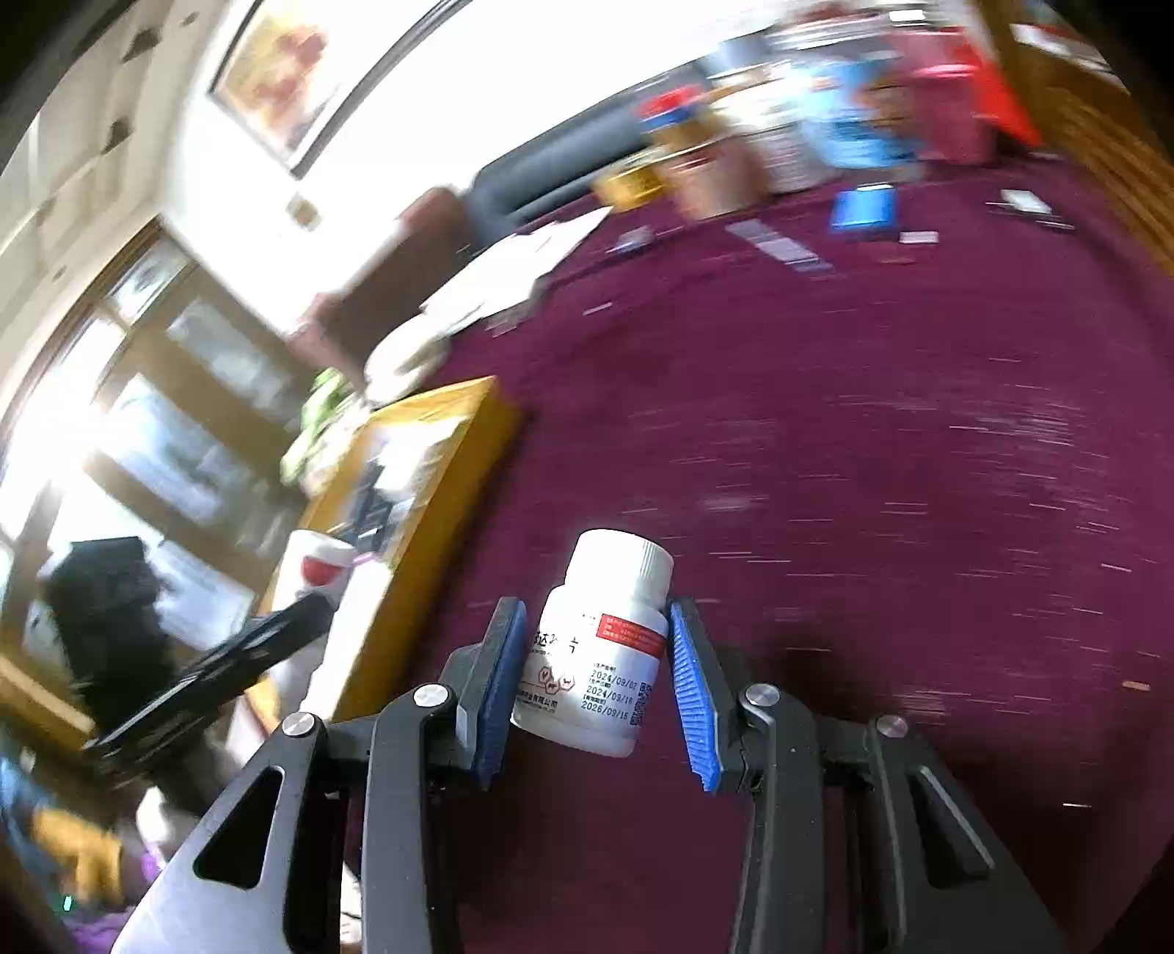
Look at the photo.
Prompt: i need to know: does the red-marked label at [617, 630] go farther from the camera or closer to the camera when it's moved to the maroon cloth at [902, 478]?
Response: farther

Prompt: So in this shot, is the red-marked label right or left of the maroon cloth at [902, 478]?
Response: left

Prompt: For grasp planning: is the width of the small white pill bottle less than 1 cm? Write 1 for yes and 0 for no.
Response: 0

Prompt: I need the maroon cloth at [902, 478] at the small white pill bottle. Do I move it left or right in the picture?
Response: left

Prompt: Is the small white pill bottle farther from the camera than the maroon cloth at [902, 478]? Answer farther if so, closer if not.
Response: closer

